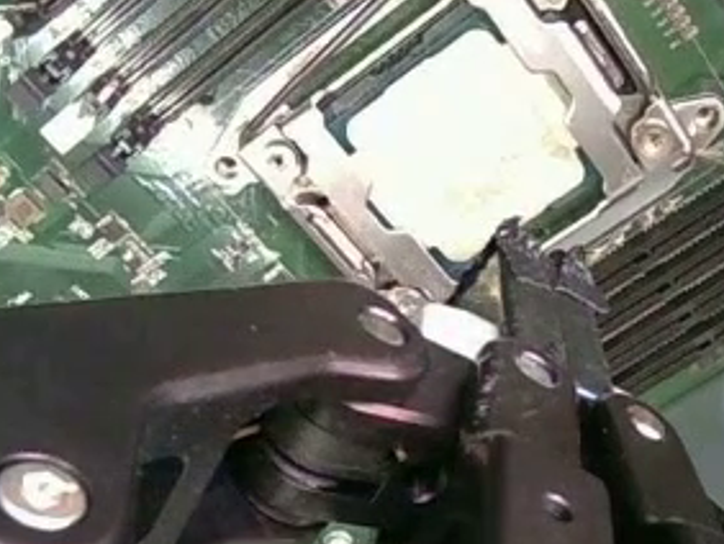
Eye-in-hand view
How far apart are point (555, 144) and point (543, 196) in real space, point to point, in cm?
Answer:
1.2 cm
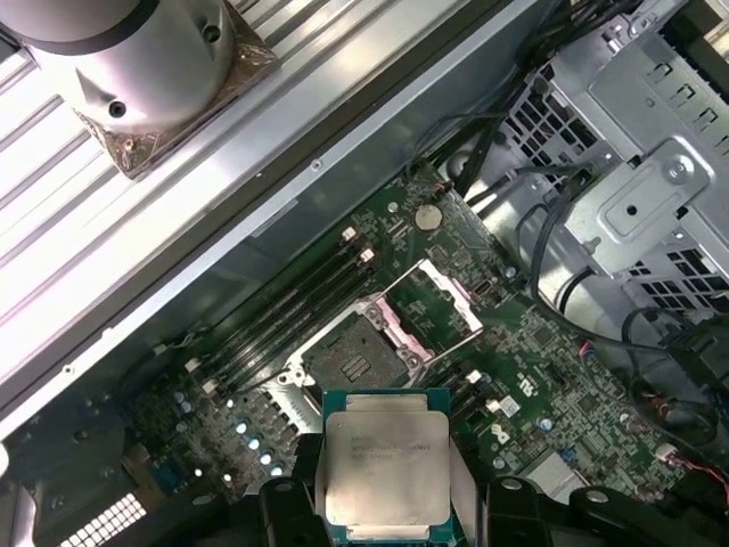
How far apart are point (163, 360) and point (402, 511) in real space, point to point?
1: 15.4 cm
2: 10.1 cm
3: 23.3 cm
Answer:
3
